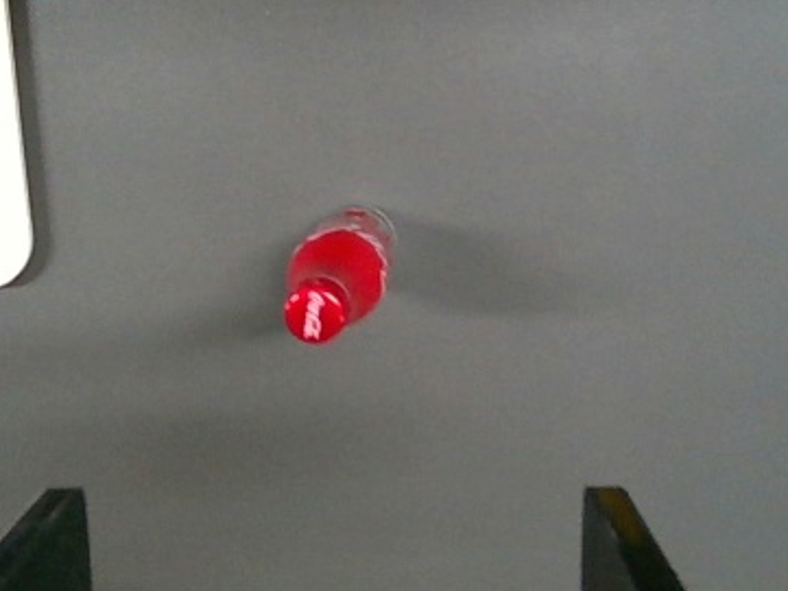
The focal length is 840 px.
The coke bottle at pixel <337, 278> lies ahead of the gripper tips, along the gripper axis, by 24.4 cm.
